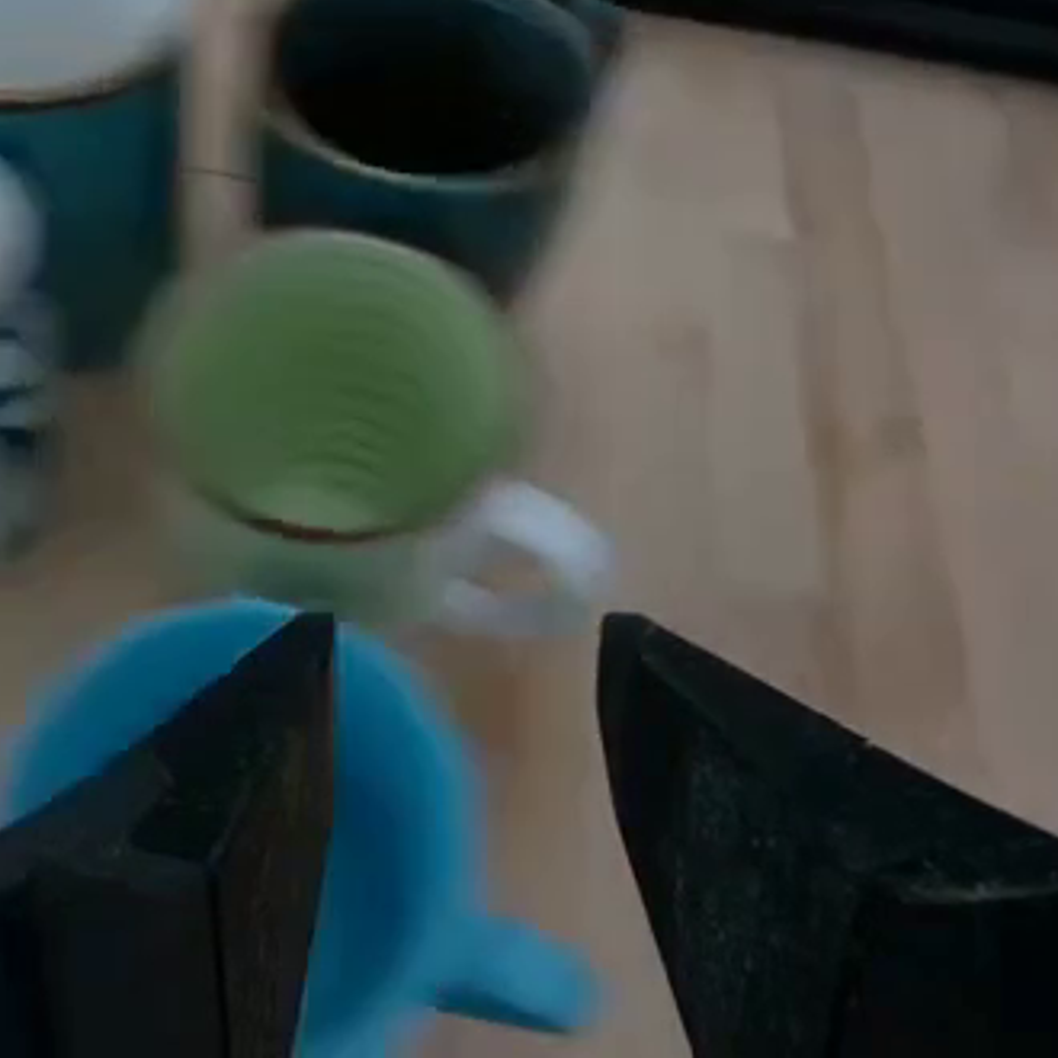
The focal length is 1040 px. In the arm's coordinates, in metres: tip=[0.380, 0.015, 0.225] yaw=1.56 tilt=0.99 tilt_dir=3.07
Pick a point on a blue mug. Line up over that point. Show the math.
Blue mug: pixel (418, 957)
Where the gripper would land: (402, 907)
Error right in the picture ≈ 0.002 m
Error up in the picture ≈ -0.009 m
Picture right, in the arm's axes = (cos(yaw), sin(yaw)) = (cos(1.56), sin(1.56)) = (0.011, 1.000)
Picture up, in the arm's axes = (-sin(yaw), cos(yaw)) = (-1.000, 0.011)
Move = error right × picture right + error up × picture up = 0.002 × (0.011, 1.000) + (-0.009) × (-1.000, 0.011) = (0.009, 0.002) m
New position = tip + move = (0.380, 0.015) + (0.009, 0.002) = (0.389, 0.017) m
Distance to move = √(0.009² + 0.002²) = 0.009 m
Lined up already (within 0.02 m)? 0.009 < 0.02, so yes
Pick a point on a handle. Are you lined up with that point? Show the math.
Handle: pixel (524, 517)
Where the gripper would land: (402, 907)
Error right in the picture ≈ 0.028 m
Error up in the picture ≈ 0.086 m
Picture right, in the arm's axes = (cos(yaw), sin(yaw)) = (cos(1.56), sin(1.56)) = (0.011, 1.000)
Picture up, in the arm's axes = (-sin(yaw), cos(yaw)) = (-1.000, 0.011)
Move = error right × picture right + error up × picture up = 0.028 × (0.011, 1.000) + 0.086 × (-1.000, 0.011) = (-0.086, 0.029) m
New position = tip + move = (0.380, 0.015) + (-0.086, 0.029) = (0.294, 0.044) m
Distance to move = √((-0.086)² + 0.029²) = 0.091 m
Lined up (within 0.02 m)? 0.091 ≥ 0.02, so no
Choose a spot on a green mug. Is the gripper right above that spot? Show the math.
Green mug: pixel (331, 357)
Where the gripper would land: (402, 907)
Error right in the picture ≈ -0.017 m
Error up in the picture ≈ 0.138 m
Picture right, in the arm's axes = (cos(yaw), sin(yaw)) = (cos(1.56), sin(1.56)) = (0.011, 1.000)
Picture up, in the arm's axes = (-sin(yaw), cos(yaw)) = (-1.000, 0.011)
Move = error right × picture right + error up × picture up = -0.017 × (0.011, 1.000) + 0.138 × (-1.000, 0.011) = (-0.138, -0.015) m
New position = tip + move = (0.380, 0.015) + (-0.138, -0.015) = (0.242, 0.000) m
Distance to move = √((-0.138)² + (-0.015)²) = 0.139 m
Lined up (within 0.02 m)? 0.139 ≥ 0.02, so no
